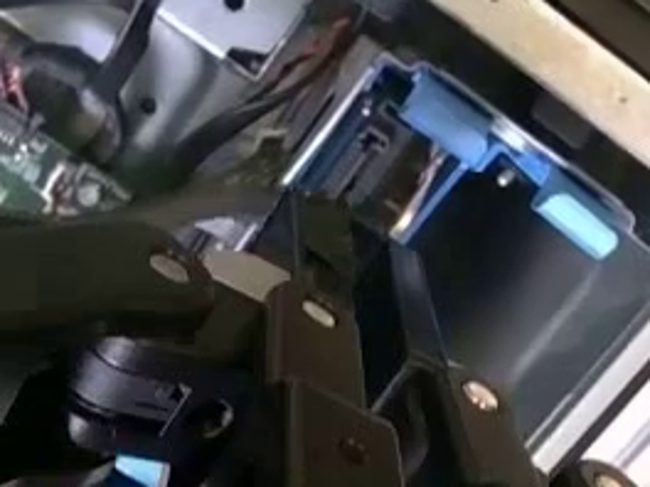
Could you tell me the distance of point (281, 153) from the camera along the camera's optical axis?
0.202 metres

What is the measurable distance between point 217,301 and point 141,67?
21.8 cm

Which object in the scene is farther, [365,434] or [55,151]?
[55,151]

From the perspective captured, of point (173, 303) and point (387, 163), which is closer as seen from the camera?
point (173, 303)

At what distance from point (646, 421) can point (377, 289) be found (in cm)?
25.9

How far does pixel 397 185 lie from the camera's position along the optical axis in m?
0.187

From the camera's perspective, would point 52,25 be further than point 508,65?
Yes

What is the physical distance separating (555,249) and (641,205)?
60mm

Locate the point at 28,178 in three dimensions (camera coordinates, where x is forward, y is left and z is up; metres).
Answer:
(0.315, 0.096, 0.021)

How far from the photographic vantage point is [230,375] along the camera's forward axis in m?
0.105

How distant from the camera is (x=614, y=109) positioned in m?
0.164

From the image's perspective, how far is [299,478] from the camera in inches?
3.25

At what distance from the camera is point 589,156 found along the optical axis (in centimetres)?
18.0

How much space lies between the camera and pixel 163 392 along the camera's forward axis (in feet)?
0.340

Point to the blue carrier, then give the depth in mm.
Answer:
(441,134), 174 mm

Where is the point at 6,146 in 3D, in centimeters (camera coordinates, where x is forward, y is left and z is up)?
(31.2, 10.2, 3.1)

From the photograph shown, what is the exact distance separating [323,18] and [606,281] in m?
0.088

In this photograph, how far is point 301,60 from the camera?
0.233 meters
